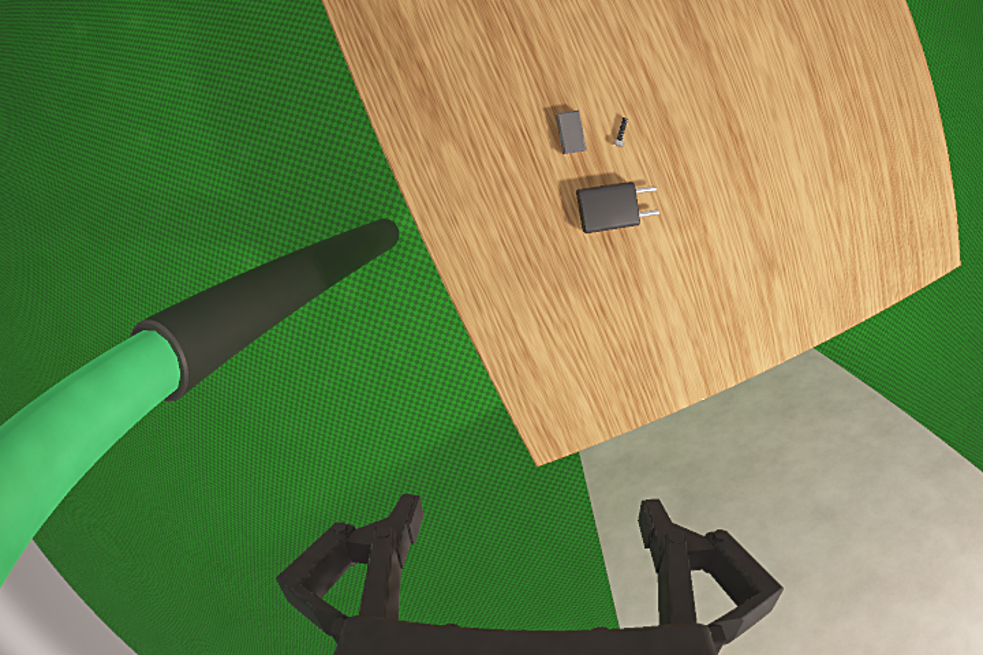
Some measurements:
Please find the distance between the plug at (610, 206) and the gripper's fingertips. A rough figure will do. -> Roughly 24 cm.
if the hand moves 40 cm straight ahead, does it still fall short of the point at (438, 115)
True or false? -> False.
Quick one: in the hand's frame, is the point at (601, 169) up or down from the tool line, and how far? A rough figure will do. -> Up: 11 cm.
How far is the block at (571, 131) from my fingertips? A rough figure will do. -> Roughly 27 cm.
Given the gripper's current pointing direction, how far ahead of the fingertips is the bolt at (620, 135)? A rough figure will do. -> Roughly 24 cm.
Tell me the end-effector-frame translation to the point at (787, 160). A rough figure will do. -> Right: 22 cm, up: 13 cm, forward: 25 cm.
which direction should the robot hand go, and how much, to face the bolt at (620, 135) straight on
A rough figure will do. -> Right: 6 cm, up: 14 cm.
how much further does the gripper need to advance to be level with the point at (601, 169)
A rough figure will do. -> Roughly 24 cm.
